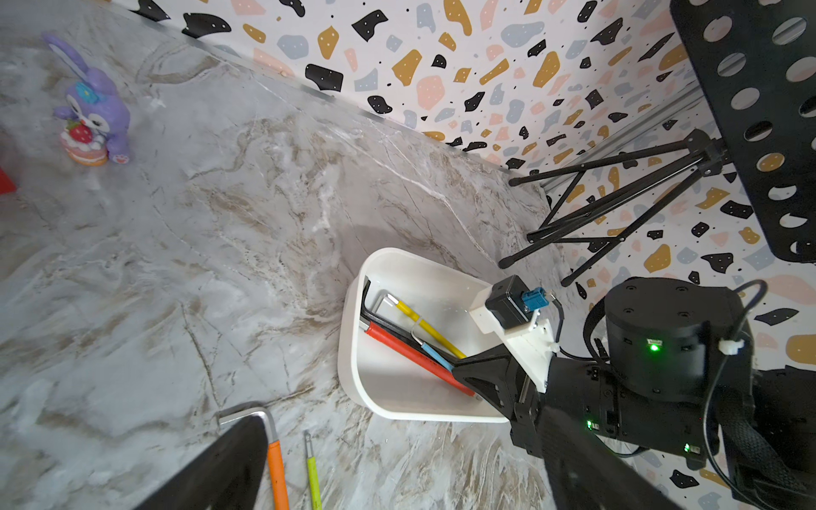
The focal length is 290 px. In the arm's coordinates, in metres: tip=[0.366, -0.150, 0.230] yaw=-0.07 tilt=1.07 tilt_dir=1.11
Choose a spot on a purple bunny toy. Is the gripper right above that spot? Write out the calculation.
Purple bunny toy: at (97, 115)
Spot straight below the gripper: (265, 424)
Error right in the picture ≈ -0.169 m
Error up in the picture ≈ 0.195 m
Picture right, in the arm's axes = (cos(yaw), sin(yaw)) = (cos(-0.07), sin(-0.07)) = (0.998, -0.070)
Picture up, in the arm's axes = (-sin(yaw), cos(yaw)) = (0.070, 0.998)
Move = error right × picture right + error up × picture up = -0.169 × (0.998, -0.070) + 0.195 × (0.070, 0.998) = (-0.155, 0.206) m
Target = tip + move = (0.366, -0.150) + (-0.155, 0.206) = (0.211, 0.056) m
Distance to move = √((-0.155)² + 0.206²) = 0.258 m
Lined up (within 0.02 m)? 0.258 ≥ 0.02, so no
